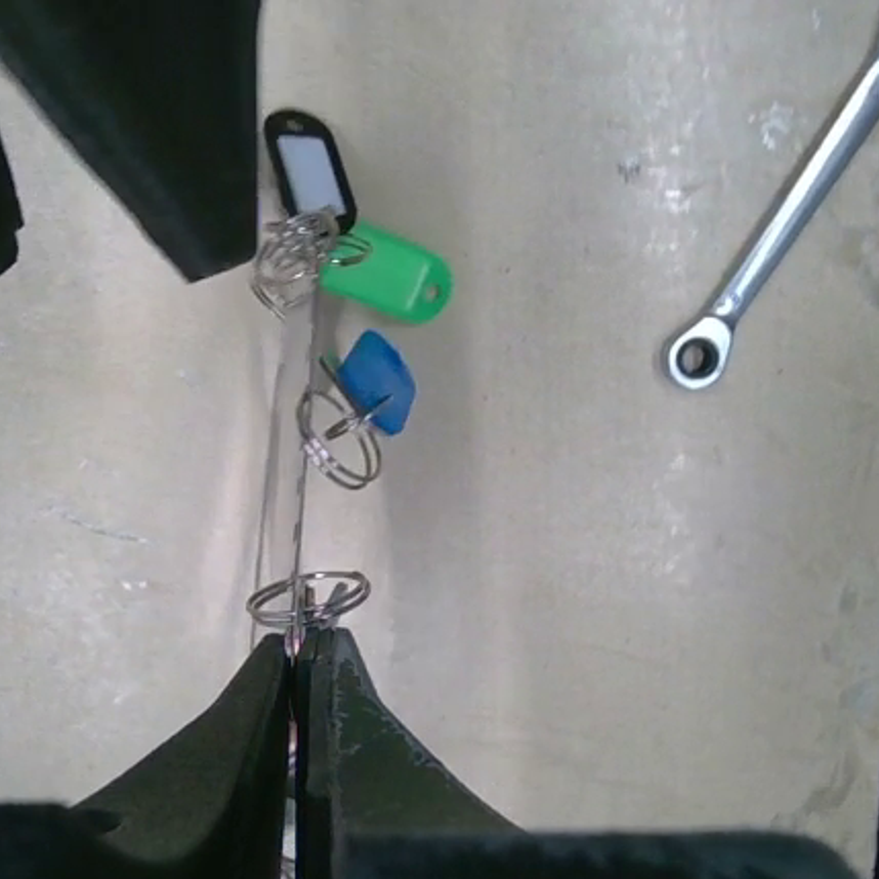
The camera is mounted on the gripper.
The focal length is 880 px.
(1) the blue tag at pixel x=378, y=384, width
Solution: Around 2.5 cm, I'd say.
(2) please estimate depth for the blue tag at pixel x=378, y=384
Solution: Approximately 26.8 cm.
